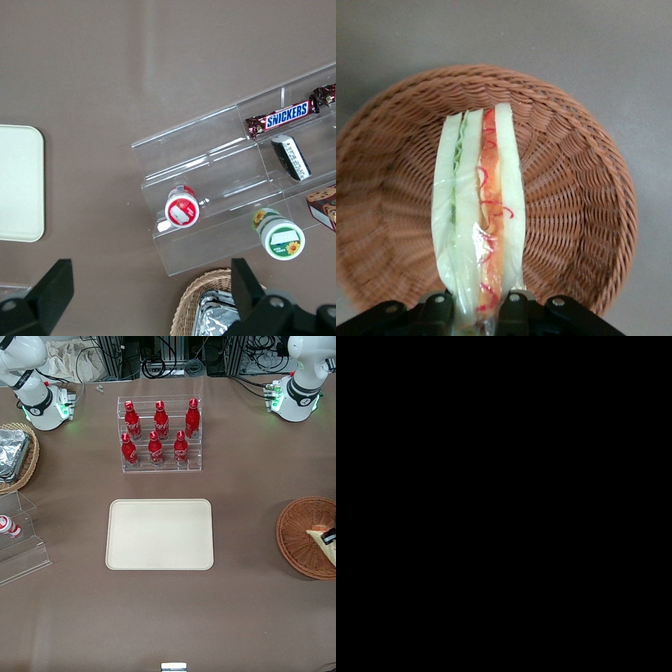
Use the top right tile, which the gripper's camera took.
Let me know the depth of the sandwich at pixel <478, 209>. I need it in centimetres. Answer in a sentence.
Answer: The sandwich at pixel <478, 209> appears at a camera distance of 12.7 cm.
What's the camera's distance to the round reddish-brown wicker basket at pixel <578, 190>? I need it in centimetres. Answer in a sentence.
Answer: The round reddish-brown wicker basket at pixel <578, 190> sits 27.5 cm from the camera.
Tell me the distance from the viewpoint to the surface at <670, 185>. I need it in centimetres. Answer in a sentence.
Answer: Measured from the camera, the surface at <670, 185> is 28.0 cm away.
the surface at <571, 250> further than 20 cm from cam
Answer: Yes
